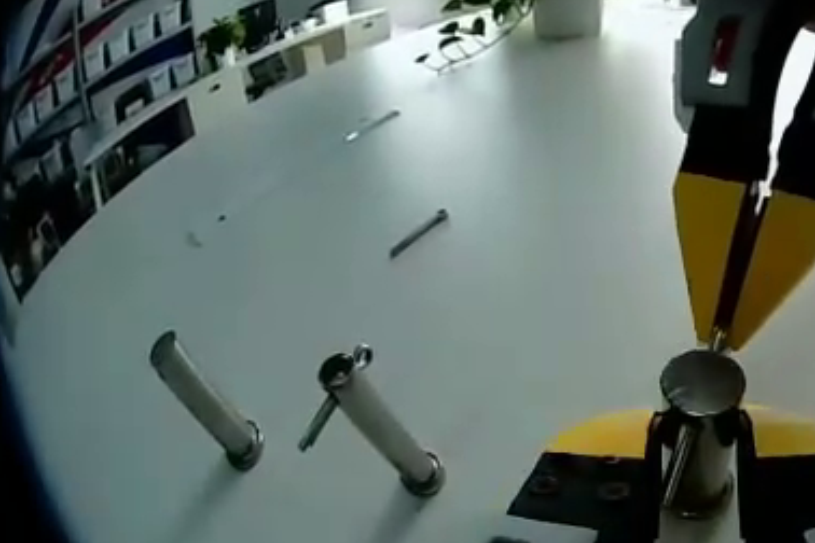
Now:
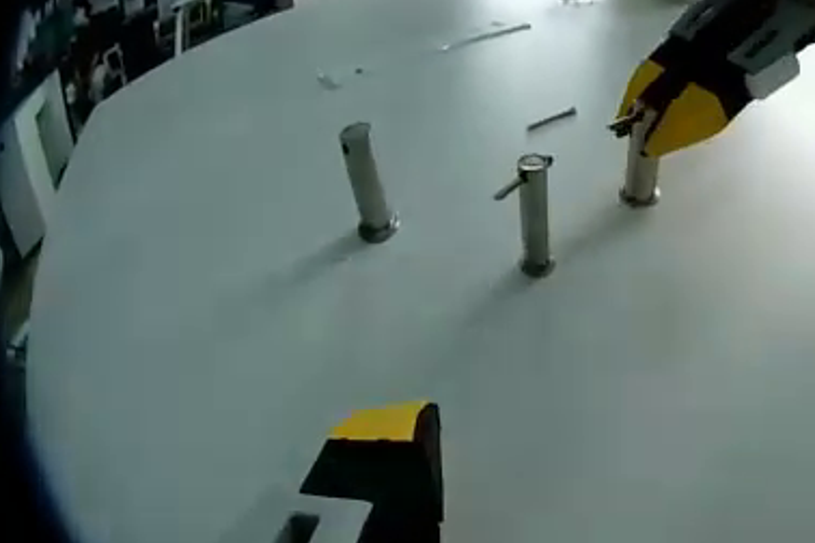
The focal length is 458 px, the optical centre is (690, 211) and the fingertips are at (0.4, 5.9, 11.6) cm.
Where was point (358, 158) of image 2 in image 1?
[177, 377]
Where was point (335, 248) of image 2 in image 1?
[204, 485]
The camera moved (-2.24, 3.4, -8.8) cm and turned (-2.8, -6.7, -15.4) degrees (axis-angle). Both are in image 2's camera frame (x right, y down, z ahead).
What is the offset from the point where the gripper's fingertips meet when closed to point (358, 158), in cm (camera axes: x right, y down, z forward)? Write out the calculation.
Match in image 1: (177, 377)
Lens distortion: too large to triangulate
Depth ~ 18.6 cm
Right of the camera ~ -16.9 cm
Down from the camera ~ -2.7 cm
From the fingertips = (right, down, depth) - fingertips = (-16.9, -2.7, 18.6) - (0.4, 5.9, 11.6) = (-17.3, -8.6, 7.0) cm
Would the fingertips close on that exact spot? no
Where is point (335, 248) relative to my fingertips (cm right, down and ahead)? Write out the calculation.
Match in image 1: (204, 485)
Lens distortion: too large to triangulate
Depth ~ 20.0 cm
Right of the camera ~ -20.1 cm
Down from the camera ~ 2.1 cm
From the fingertips = (right, down, depth) - fingertips = (-20.1, 2.1, 20.0) - (0.4, 5.9, 11.6) = (-20.5, -3.8, 8.4) cm
Would the fingertips close on that exact spot? no
